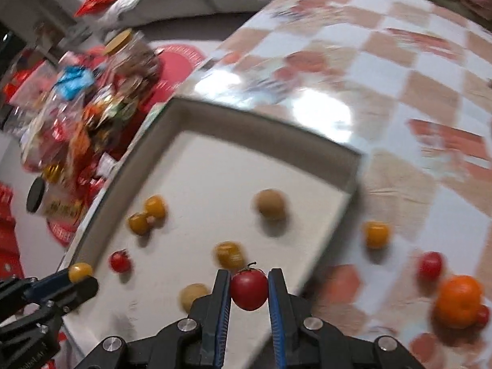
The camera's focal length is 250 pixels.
Query: Give the depth of the tan speckled fruit at (270, 205) relative to the camera. Use centimetres.
Result: about 18.0 centimetres
Query: Which of the small orange at (377, 232) and the tray at (208, 157) is at the greater distance from the camera?
Result: the tray
Query: how wide the tan speckled fruit at (270, 205) is in centimetres?
Result: about 2.3 centimetres
